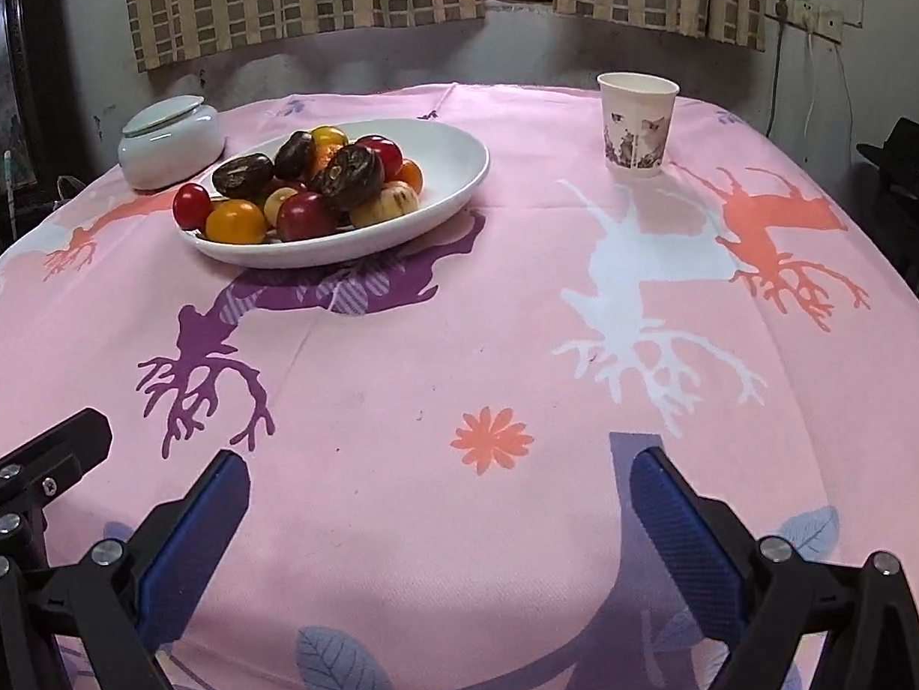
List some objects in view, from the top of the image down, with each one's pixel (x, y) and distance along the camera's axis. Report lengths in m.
paper cup: [638, 109], 0.322 m
white ceramic jar: [172, 140], 0.417 m
red tomato: [390, 154], 0.289 m
white plate: [453, 163], 0.374 m
red tomato: [192, 205], 0.271 m
red tomato: [307, 215], 0.273 m
yellow tomato: [231, 221], 0.278 m

